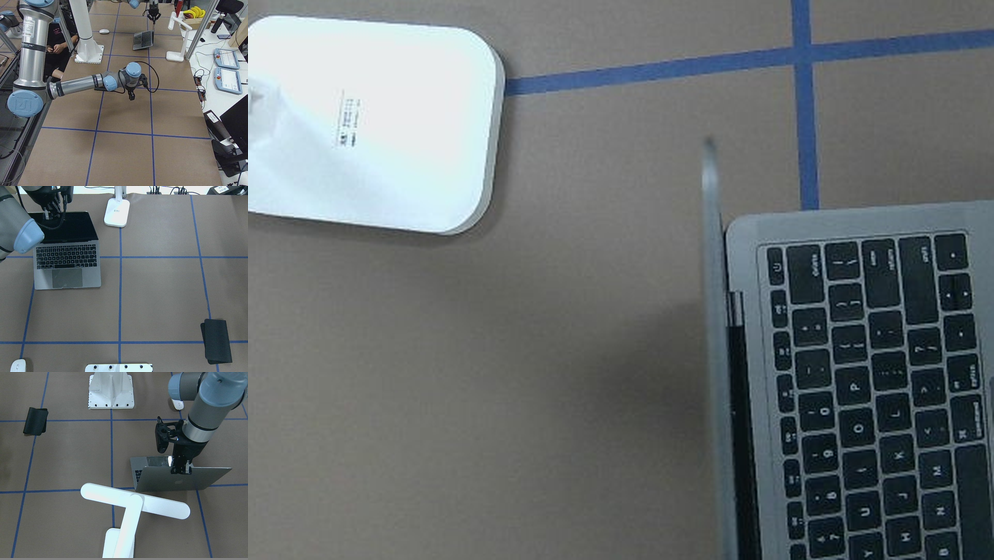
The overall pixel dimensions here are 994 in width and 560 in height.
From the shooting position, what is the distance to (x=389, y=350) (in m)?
0.451

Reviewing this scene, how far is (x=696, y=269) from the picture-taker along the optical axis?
0.410 m

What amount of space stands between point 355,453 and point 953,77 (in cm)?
40.6

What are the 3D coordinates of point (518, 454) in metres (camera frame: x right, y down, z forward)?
(-0.059, 0.102, 0.431)

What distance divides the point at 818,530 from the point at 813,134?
21.1cm

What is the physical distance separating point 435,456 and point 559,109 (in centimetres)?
21.8

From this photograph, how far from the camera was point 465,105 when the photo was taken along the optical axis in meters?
0.435

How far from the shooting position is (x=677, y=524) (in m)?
0.408

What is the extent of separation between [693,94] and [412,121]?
16.6 centimetres

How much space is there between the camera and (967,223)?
37.1 centimetres

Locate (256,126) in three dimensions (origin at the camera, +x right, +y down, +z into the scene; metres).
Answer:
(-0.217, -0.091, 0.453)

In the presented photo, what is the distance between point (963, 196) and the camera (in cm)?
37.8

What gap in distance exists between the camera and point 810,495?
374mm

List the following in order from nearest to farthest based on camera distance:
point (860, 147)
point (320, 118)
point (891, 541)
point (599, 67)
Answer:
point (891, 541) → point (860, 147) → point (599, 67) → point (320, 118)

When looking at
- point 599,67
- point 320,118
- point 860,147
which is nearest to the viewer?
point 860,147

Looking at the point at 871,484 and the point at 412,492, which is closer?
the point at 871,484

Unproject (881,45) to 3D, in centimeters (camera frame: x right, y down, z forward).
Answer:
(14.2, -12.8, 39.1)

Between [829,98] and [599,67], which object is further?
[599,67]

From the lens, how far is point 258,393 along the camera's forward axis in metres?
0.471

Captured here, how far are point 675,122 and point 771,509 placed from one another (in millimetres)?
218

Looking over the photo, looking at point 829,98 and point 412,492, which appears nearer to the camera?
point 829,98

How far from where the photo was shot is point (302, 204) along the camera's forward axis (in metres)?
0.459

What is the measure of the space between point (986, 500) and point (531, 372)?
255 millimetres
